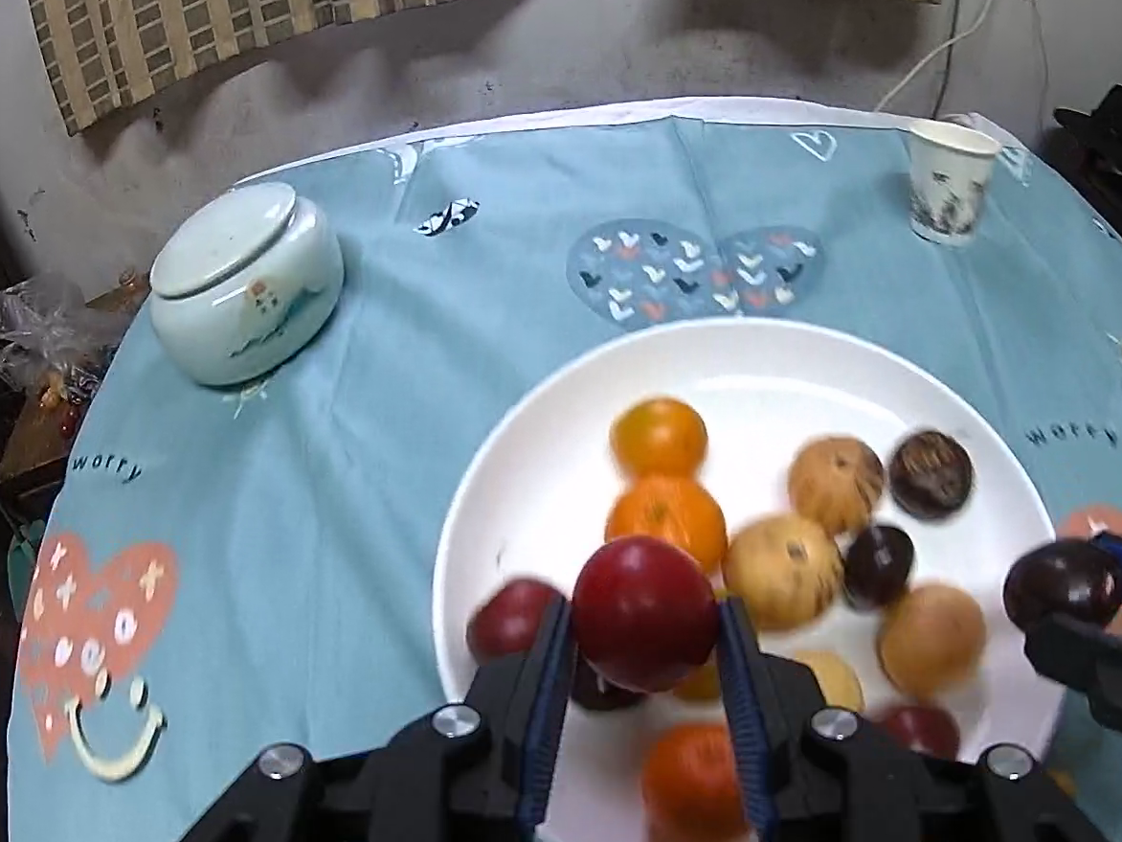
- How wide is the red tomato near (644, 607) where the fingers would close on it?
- 2.8 cm
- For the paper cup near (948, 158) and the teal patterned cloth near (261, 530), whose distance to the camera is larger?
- the paper cup
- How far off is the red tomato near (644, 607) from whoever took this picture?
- 10.7 cm
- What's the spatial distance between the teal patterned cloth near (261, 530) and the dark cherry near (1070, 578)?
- 31.4 cm
